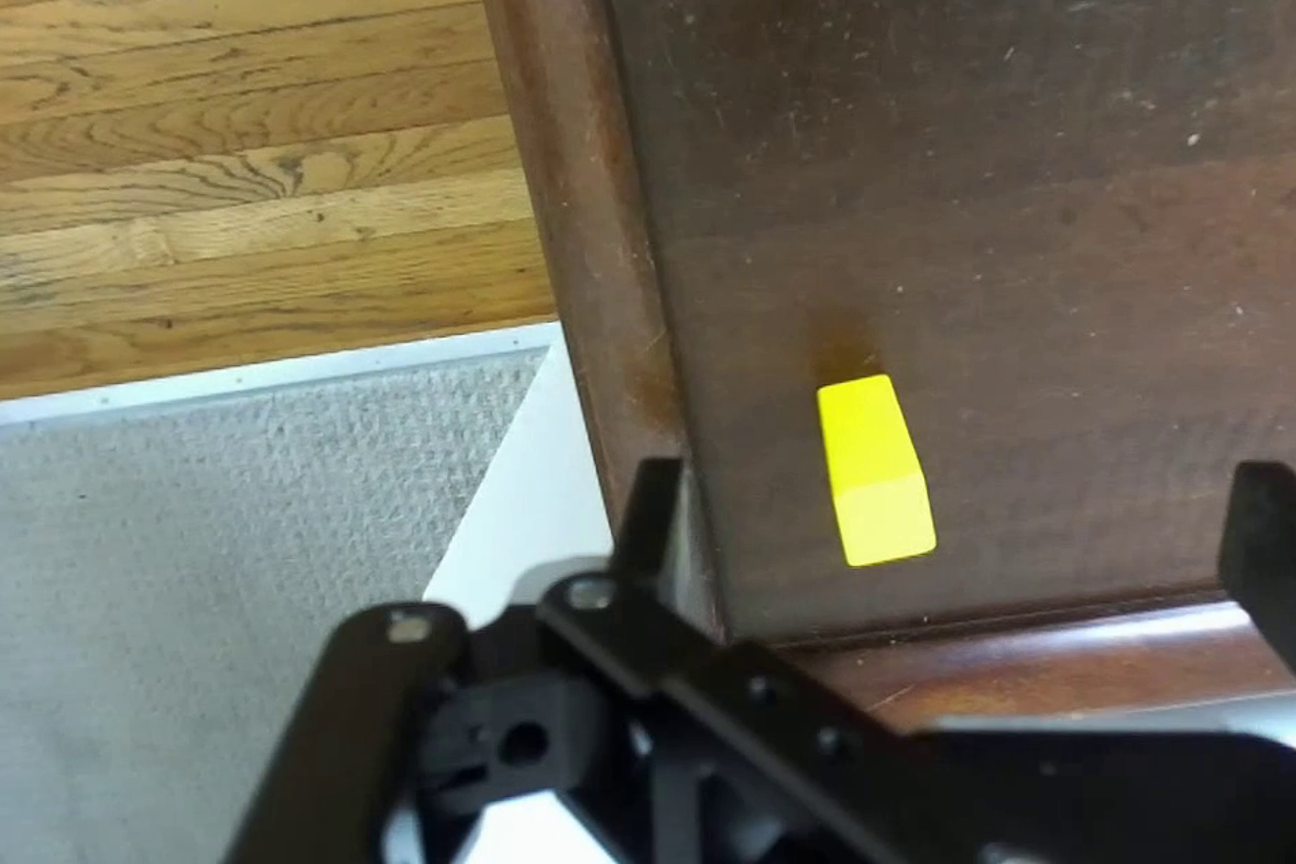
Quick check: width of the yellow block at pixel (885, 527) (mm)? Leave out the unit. 27
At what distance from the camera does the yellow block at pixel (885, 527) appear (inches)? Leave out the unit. 12.0
